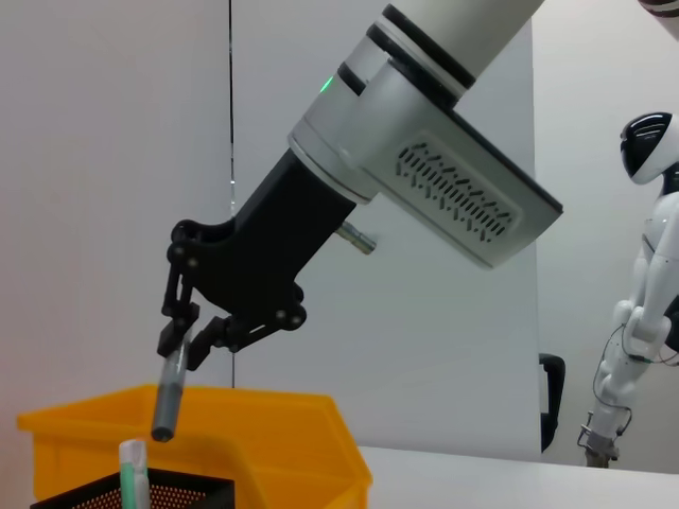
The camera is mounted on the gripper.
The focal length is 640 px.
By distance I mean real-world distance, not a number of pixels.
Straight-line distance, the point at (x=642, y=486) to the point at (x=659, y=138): 1554 mm.
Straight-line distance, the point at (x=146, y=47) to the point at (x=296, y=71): 211 mm.
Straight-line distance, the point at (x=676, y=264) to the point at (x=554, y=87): 896 mm.
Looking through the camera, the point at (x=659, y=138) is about 1936 mm away.
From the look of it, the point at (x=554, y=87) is 2350 mm from the camera.
